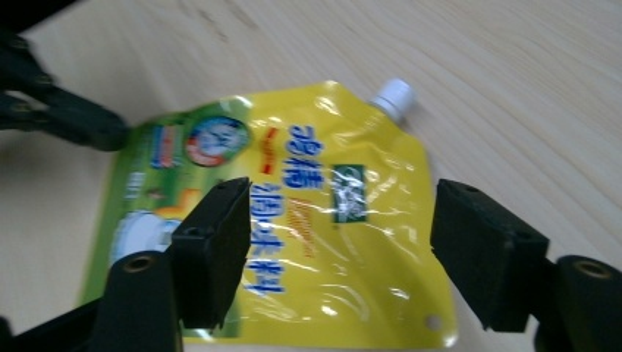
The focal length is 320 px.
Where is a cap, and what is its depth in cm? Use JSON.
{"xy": [393, 94], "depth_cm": 20.5}
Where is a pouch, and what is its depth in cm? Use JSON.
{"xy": [316, 191], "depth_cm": 17.4}
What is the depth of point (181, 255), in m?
0.068
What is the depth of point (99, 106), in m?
0.190
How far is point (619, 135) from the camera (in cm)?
17.8
